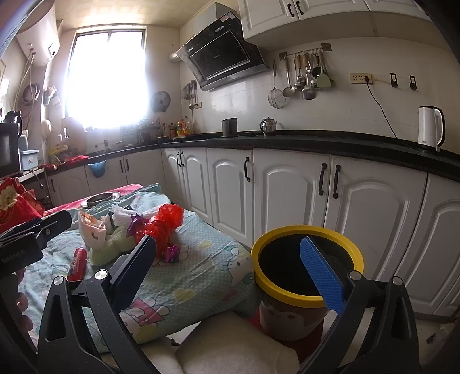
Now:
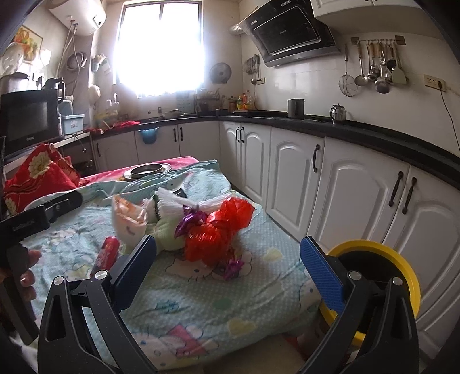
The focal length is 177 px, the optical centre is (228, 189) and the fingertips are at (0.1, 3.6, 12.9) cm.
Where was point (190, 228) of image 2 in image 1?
[136, 227]
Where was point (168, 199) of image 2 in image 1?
[119, 211]
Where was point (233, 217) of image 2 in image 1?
[168, 218]
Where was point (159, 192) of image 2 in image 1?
[113, 207]
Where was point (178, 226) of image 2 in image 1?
[128, 228]
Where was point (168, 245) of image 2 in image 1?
[123, 246]
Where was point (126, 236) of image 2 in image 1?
[92, 242]
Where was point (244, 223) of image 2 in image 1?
[177, 222]
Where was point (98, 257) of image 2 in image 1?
[72, 265]
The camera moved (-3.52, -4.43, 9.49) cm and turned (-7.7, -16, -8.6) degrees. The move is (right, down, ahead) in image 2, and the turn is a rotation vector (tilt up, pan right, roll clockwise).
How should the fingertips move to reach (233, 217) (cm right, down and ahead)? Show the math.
Match in image 1: (168, 218)
Lens distortion: small
Corrected for the turn = (168, 218) rotated by (7.7, 16, 8.6) degrees = (218, 188)
Disparity in y = 188 − 217 = -29 px
Pixels from centre = 188 − 189 = -1 px
Depth = (focal length × move down − pixels from centre × move ahead) ÷ disparity = (177 × (-4.43) − (-1) × 9.49) ÷ (-29) = (-784.11 − (-9.49)) ÷ (-29) = -774.62 ÷ (-29) = 26.7 cm
Right of the camera = (x − centre x) × depth ÷ focal length = (233 − 228) × 26.7 ÷ 177 = 0.8 cm
Down from the camera = (y − centre y) × depth ÷ focal length = (217 − 189) × 26.7 ÷ 177 = 4.2 cm
From the fingertips = (right, down, depth) − fingertips = (0.8, 4.2, 26.7) − (0.1, 3.6, 12.9) = (0.7, 0.6, 13.8) cm
Between the fingers? no
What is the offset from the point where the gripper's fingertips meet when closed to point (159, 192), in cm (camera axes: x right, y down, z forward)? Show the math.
Match in image 1: (113, 207)
Lens distortion: large, but it mostly cancels out here
Corrected for the turn = (113, 207) rotated by (7.7, 16, 8.6) degrees = (174, 171)
Disparity in y = 171 − 192 = -21 px
Pixels from centre = 171 − 189 = -18 px
Depth = (focal length × move down − pixels from centre × move ahead) ÷ disparity = (177 × (-4.43) − (-18) × 9.49) ÷ (-21) = (-784.11 − (-170.82)) ÷ (-21) = -613.29 ÷ (-21) = 29.2 cm
Right of the camera ≈ -11.9 cm
Down from the camera ≈ 0.5 cm
From the fingertips = (right, down, depth) − fingertips = (-11.9, 0.5, 29.2) − (0.1, 3.6, 12.9) = (-12.0, -3.1, 16.3) cm
Between the fingers? no
